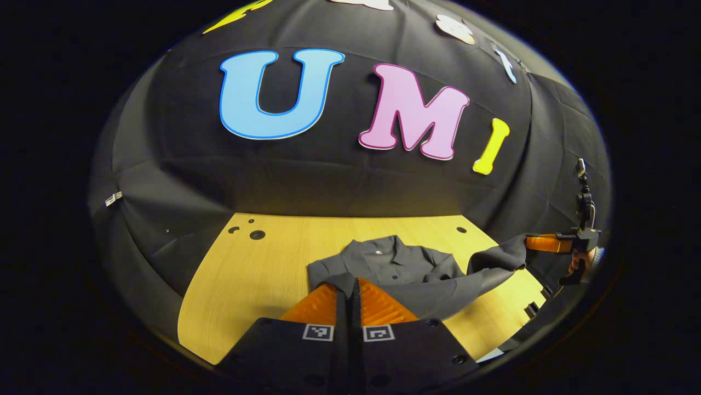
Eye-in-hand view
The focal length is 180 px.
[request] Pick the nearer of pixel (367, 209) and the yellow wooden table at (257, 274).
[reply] yellow wooden table at (257, 274)
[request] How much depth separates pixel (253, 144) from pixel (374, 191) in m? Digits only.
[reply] 0.192
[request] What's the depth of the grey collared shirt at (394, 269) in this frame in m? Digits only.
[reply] 0.444
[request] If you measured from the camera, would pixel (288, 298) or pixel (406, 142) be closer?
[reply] pixel (288, 298)
